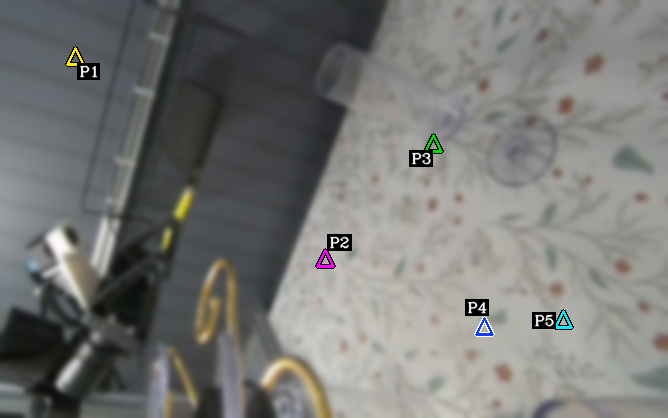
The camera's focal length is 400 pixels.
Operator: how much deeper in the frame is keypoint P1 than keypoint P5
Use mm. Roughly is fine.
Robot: 149
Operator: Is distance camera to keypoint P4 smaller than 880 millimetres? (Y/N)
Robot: Y.
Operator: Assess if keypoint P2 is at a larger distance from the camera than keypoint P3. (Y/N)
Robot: Y.
